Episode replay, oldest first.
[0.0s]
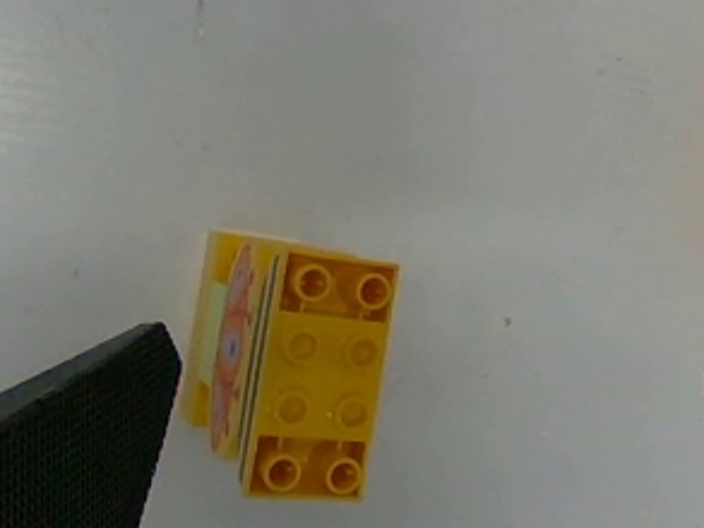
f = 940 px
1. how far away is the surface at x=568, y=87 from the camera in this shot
~37.3 centimetres
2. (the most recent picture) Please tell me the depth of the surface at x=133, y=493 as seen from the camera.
~14.1 centimetres
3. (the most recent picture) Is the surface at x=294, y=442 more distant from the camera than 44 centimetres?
No
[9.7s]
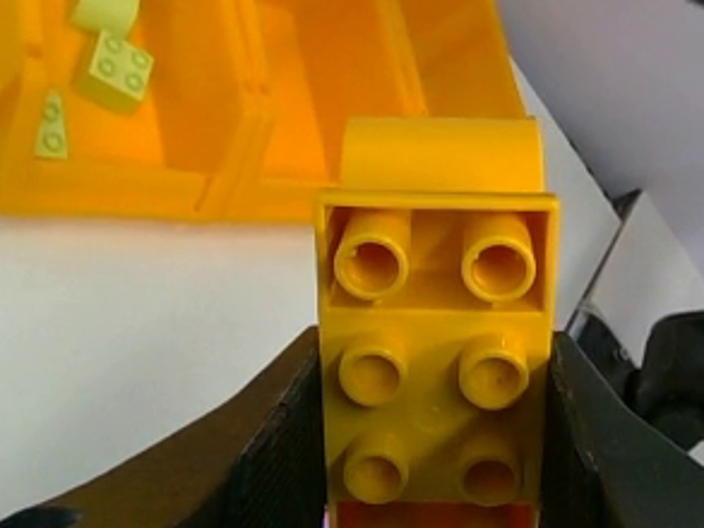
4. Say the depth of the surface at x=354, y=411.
~13.1 centimetres
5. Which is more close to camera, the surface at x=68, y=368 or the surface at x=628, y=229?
The surface at x=68, y=368
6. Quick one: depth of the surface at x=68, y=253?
~48.9 centimetres
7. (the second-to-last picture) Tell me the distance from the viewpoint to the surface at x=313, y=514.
~35.0 centimetres
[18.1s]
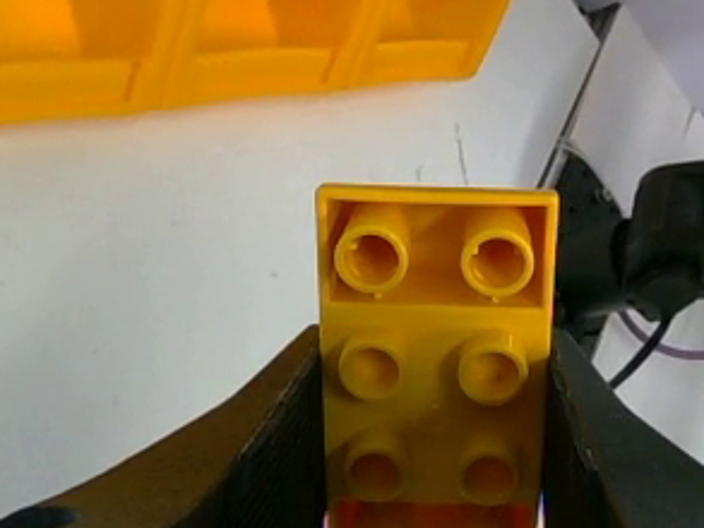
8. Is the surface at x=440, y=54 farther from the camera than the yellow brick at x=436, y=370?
Yes
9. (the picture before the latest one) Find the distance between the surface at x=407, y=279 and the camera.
~12.8 centimetres
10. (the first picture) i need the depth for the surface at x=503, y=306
~37.0 centimetres
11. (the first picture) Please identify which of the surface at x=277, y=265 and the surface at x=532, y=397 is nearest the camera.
The surface at x=277, y=265
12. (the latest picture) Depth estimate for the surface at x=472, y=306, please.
~12.3 centimetres
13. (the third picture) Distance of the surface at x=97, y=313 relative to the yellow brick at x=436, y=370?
~33.7 centimetres
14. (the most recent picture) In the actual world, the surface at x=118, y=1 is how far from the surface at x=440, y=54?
~21.2 centimetres
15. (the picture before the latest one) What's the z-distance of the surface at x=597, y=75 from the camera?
~84.0 centimetres
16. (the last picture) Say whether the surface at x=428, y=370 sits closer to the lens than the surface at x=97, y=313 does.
Yes
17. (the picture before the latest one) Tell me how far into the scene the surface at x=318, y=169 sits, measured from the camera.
~61.9 centimetres
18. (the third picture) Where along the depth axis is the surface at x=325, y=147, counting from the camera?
~55.1 centimetres
